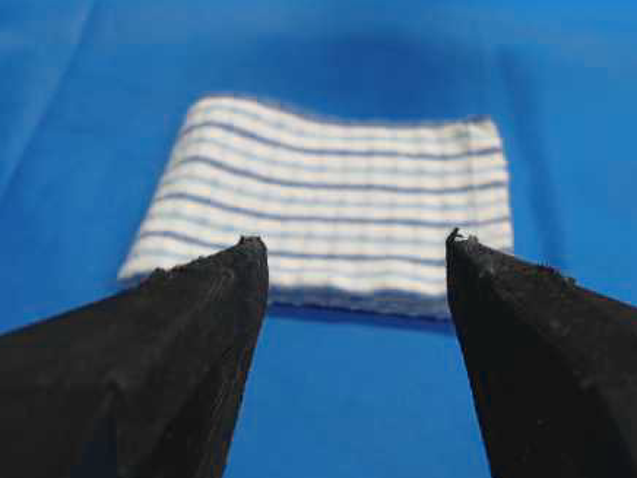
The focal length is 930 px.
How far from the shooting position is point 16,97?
55.9 centimetres

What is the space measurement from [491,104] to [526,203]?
3.51 inches

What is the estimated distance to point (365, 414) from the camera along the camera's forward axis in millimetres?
399

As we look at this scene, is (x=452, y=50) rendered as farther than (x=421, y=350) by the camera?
Yes

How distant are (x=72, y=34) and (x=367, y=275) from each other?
29.4 cm

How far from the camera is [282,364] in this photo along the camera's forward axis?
0.417 metres

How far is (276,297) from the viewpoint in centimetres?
43.5

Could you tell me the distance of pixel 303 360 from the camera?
0.418m

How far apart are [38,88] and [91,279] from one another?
168 mm

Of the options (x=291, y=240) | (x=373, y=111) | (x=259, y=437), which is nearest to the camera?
(x=259, y=437)

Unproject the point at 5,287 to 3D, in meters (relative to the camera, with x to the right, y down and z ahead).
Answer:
(-0.149, 0.023, 0.450)

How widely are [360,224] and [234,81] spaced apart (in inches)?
6.11

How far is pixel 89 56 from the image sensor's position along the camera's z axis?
58.9 centimetres

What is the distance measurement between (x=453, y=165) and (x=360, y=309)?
0.347ft

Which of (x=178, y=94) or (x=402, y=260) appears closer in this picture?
(x=402, y=260)

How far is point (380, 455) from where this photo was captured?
1.264 ft

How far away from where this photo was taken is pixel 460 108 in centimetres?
54.7

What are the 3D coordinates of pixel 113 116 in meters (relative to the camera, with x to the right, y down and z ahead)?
(-0.118, -0.071, 0.544)

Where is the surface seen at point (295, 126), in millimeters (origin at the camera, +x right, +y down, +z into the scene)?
(-12, -61, 511)

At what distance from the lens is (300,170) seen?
491 millimetres

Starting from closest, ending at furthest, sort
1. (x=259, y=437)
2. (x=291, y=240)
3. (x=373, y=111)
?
(x=259, y=437) < (x=291, y=240) < (x=373, y=111)
